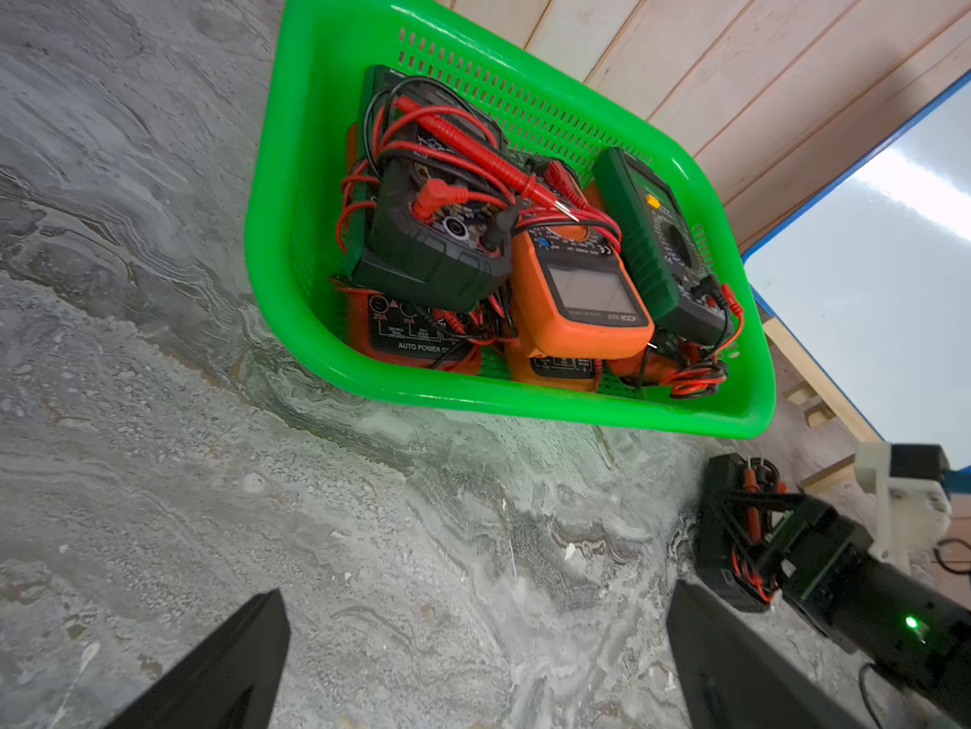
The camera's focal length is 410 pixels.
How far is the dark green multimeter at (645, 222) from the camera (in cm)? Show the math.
True span ≈ 15.5 cm
Opposite edges: (610, 148), (703, 344)
Apparent span = √((703 − 610)² + (344 − 148)²) = 217 px
Distance = focal length × true span ÷ apparent span = 410 × 15.5 ÷ 217 = 29.3 cm
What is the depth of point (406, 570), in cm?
24.2
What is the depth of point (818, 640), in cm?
39.0
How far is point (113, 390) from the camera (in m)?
0.207
